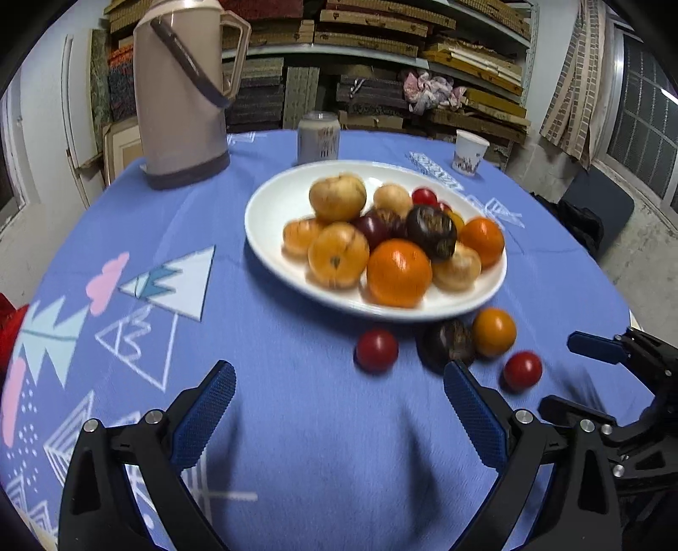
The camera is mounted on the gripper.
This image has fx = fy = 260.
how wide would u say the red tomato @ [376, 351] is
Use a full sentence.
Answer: A gripper closing on the red tomato @ [376, 351] needs an opening of about 0.027 m.
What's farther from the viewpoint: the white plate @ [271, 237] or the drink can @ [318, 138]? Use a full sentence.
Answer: Of the white plate @ [271, 237] and the drink can @ [318, 138], the more remote from the camera is the drink can.
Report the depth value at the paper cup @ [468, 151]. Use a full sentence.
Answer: Relative to the camera, the paper cup @ [468, 151] sits at a depth of 0.420 m.
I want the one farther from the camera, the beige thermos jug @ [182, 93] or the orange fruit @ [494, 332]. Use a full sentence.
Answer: Of the beige thermos jug @ [182, 93] and the orange fruit @ [494, 332], the one sitting further away is the beige thermos jug.
